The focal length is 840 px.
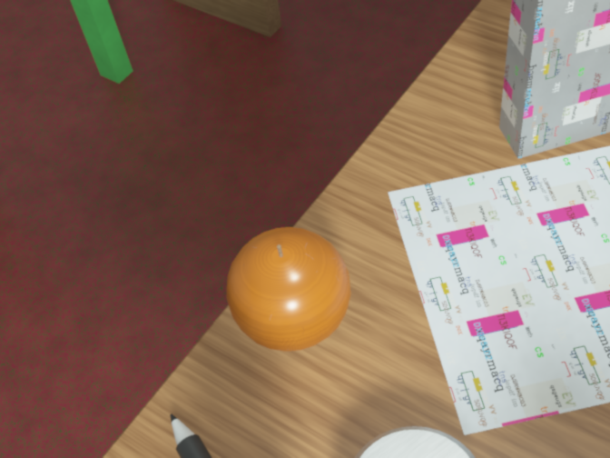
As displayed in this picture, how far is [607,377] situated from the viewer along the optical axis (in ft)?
1.805

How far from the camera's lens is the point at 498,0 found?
0.796m

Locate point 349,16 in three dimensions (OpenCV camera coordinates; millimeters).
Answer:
(120, -576, 2289)

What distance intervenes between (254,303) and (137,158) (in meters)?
1.569

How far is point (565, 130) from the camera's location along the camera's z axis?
2.173 feet

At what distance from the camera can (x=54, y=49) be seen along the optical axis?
7.667 feet

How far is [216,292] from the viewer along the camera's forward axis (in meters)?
1.785

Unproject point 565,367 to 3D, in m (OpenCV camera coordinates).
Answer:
(0.174, 0.093, 0.558)

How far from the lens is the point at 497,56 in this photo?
74.9 cm

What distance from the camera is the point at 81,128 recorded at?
2.134 meters

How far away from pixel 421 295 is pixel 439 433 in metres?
0.124

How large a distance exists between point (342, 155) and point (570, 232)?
137.2cm

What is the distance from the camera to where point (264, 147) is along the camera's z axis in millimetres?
2025

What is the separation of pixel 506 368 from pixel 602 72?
0.771ft

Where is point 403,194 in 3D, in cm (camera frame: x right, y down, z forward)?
(7.8, -2.7, 66.4)

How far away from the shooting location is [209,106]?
213.2 cm
